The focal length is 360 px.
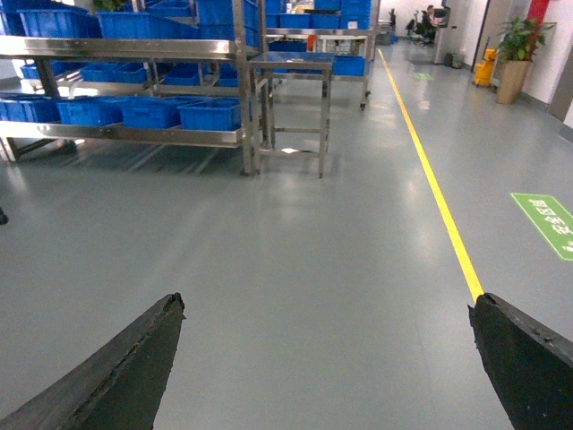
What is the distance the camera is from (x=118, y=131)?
8.025ft

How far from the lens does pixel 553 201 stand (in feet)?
7.64

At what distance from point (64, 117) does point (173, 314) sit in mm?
2917

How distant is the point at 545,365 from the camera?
0.07 metres

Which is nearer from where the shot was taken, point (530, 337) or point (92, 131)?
point (530, 337)

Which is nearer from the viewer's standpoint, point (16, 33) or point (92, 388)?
point (92, 388)

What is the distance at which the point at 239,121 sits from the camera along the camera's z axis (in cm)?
253.4

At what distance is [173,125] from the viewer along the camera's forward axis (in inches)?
100.44

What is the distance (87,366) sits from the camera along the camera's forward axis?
0.232ft

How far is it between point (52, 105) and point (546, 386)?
3.15 metres

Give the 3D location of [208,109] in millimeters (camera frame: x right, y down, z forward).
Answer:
(-539, -730, 2306)

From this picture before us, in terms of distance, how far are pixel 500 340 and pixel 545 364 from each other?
1.2 centimetres

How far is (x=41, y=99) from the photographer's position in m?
2.54

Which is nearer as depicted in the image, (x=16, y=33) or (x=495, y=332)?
(x=495, y=332)

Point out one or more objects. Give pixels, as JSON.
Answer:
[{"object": "potted plant", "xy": [515, 54]}]

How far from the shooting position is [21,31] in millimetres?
2349

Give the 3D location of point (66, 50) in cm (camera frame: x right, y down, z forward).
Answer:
(-143.1, -109.9, 227.3)
